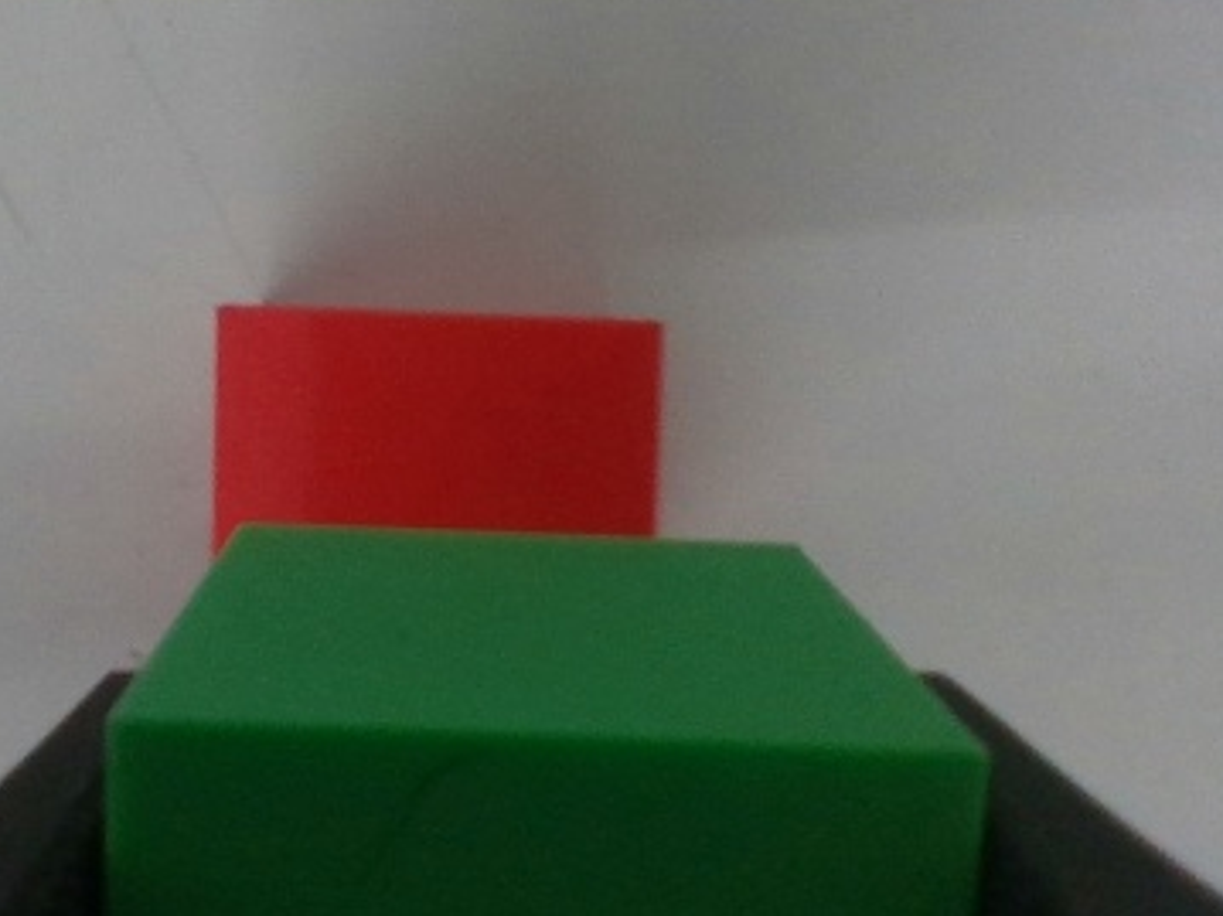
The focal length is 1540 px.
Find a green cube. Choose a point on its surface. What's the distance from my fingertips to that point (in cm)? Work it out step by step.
Where the fingertips would meet: at (508, 805), depth ≈ 11.9 cm
Green cube: at (533, 771), depth ≈ 9.3 cm
Forward = object depth − fingertip depth = 9.3 − 11.9 = -2.6 cm
Right of the fingertips ≈ 0.0 cm
Down from the fingertips ≈ -0.9 cm
Total distance = √(forward² + right² + down²) = √((-2.6)² + 0.0² + (-0.9)²) = 2.8 cm
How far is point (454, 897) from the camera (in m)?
0.09
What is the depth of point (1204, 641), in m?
0.22
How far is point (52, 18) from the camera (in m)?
0.21
